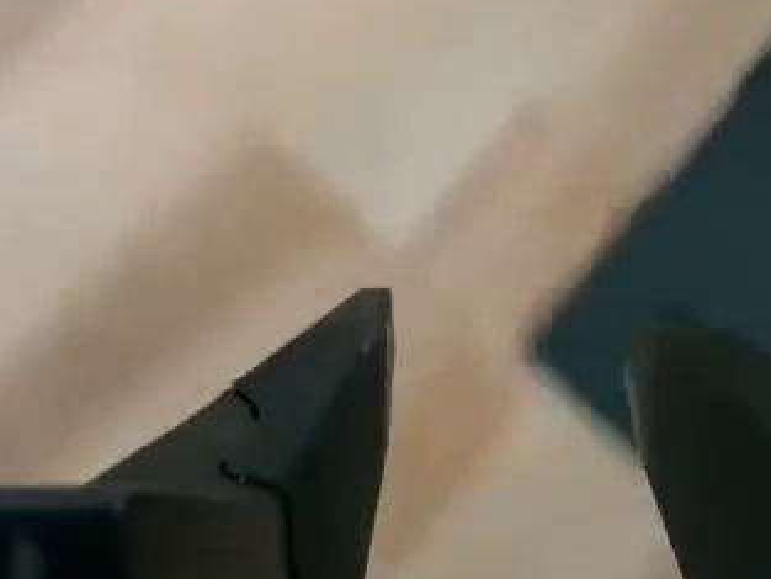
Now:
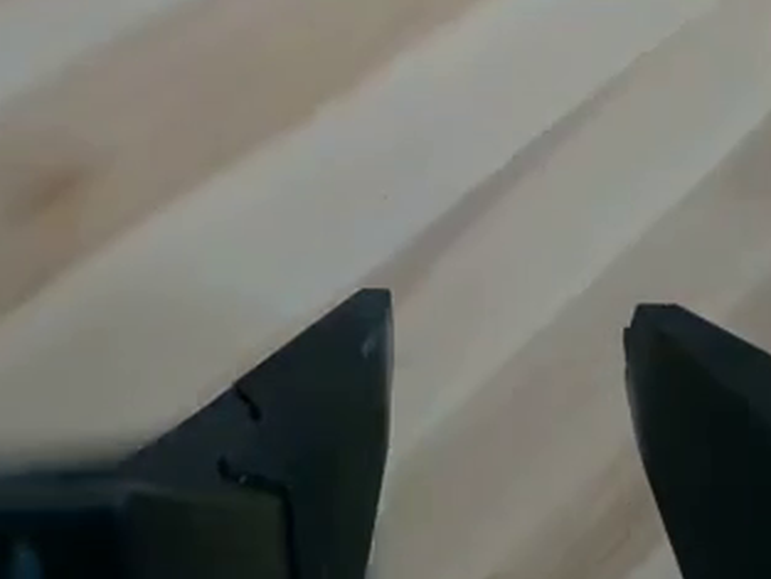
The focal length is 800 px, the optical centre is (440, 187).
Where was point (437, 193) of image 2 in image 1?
[619, 495]
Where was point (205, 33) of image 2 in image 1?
hidden
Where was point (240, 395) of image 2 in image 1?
on the gripper
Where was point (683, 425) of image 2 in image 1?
on the gripper
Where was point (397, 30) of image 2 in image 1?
[513, 308]
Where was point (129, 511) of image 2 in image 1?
on the gripper
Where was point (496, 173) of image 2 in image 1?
hidden
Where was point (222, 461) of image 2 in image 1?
on the gripper
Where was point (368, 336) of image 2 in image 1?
on the gripper
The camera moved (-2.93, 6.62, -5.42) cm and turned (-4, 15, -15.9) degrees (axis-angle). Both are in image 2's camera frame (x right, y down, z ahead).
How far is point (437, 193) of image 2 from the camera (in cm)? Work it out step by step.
Same point in image 1: (619, 495)
Lens distortion: small
Without the rotation = (619, 495) rotated by (4, -15, 15.9) degrees = (327, 437)
Shift in y = 437 - 193 = 244 px
Pixels from centre = 437 - 187 = 250 px
Depth = (focal length * move down - pixels from centre * move ahead) / shift = (800 * 6.62 - 250 * (-5.42)) / 244 = (5296 - (-1355)) / 244 = 6651 / 244 = 27.3 cm
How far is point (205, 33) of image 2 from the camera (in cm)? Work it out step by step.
Same point in image 1: hidden, so can't triangulate
Depth ≈ 23.2 cm
